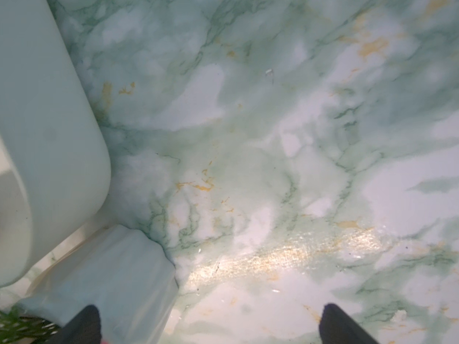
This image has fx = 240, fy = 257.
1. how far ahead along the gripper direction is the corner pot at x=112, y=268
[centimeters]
5.1 centimeters
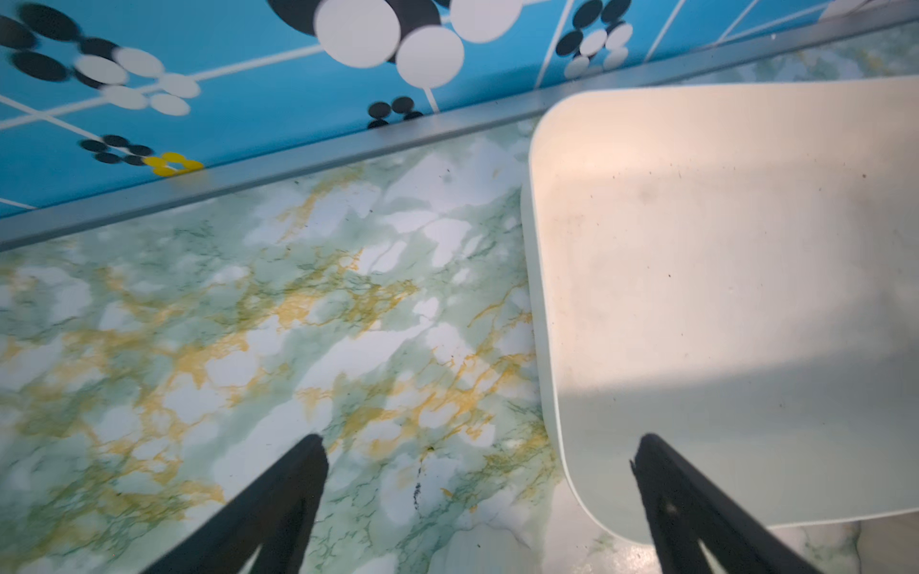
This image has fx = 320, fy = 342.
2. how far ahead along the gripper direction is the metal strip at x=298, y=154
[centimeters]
23.1 centimeters
